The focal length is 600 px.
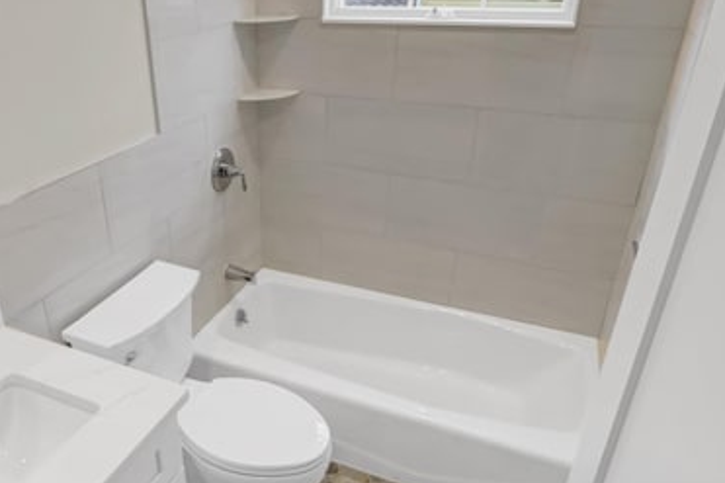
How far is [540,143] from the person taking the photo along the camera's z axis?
2.17 m

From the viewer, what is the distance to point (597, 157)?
2133 mm

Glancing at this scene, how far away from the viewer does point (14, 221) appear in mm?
1304

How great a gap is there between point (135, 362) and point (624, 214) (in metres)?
1.68

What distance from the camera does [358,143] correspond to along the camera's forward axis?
7.78 ft

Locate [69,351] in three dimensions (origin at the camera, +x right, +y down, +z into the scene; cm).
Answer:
(-65, 24, 124)

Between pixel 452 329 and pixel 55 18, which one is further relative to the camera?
pixel 452 329

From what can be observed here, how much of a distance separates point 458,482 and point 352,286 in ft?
3.18

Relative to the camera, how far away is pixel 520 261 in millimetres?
2385

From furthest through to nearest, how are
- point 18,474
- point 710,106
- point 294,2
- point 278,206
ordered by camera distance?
point 278,206 > point 294,2 > point 18,474 > point 710,106

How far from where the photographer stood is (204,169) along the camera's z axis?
2.10 metres

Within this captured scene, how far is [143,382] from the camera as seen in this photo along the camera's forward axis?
1.18 m

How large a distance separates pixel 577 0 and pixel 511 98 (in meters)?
0.34

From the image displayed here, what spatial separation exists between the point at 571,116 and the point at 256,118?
1.16 m

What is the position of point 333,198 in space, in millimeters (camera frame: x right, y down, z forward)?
(-136, -179, 2510)

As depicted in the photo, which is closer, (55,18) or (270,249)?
(55,18)

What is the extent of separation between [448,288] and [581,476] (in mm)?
1689

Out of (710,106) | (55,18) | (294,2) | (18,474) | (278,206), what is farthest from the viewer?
(278,206)

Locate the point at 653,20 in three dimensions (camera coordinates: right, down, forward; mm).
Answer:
(838, -649, 1910)

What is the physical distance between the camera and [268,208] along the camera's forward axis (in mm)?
2625

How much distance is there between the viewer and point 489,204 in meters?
2.33

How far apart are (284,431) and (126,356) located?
491mm

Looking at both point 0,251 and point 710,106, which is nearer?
point 710,106
